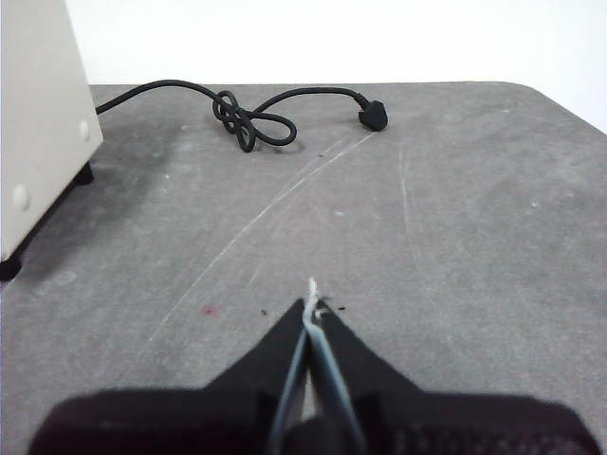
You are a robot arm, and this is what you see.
For the point at column 459, row 226 versus the point at column 119, row 55, the deeper object is the point at column 119, row 55.
The point at column 255, row 386 is at a depth of 7.9 cm.
The point at column 517, row 98 and the point at column 119, row 55 are 62.1 cm apart.
Given the point at column 119, row 306 and the point at column 517, row 98, the farther one from the lens is the point at column 517, row 98.
From where the picture was taken, the point at column 68, row 248 is about 33.7 cm away.
The distance from the camera to the point at column 266, row 314 is 28.4 cm.
